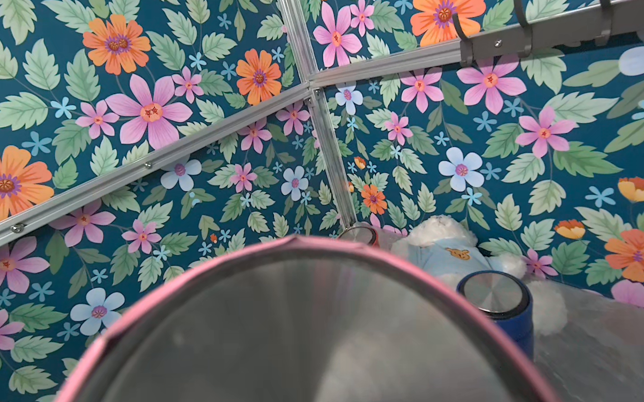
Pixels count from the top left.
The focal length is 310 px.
1. What's the camera's distance to the spot at [135, 55] (cm)?
53.5
2. is the spot at [542, 7] further away than 96 centimeters from cam
no
3. How far away from the viewer does the spot at [409, 155] sit (cm)?
67.7
4. Range to the spot at [466, 270] (cm)?
52.3
5. How far is the spot at [119, 125] from me, looking through this camera (cm)?
53.8
